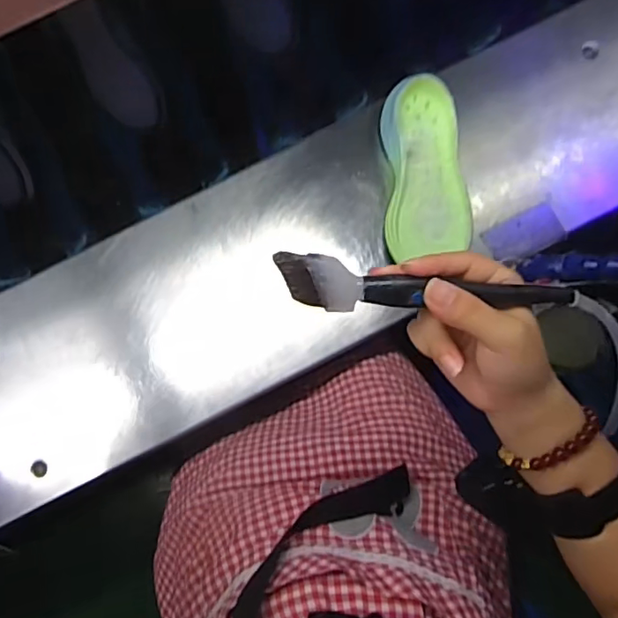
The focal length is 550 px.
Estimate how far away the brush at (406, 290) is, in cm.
31.5
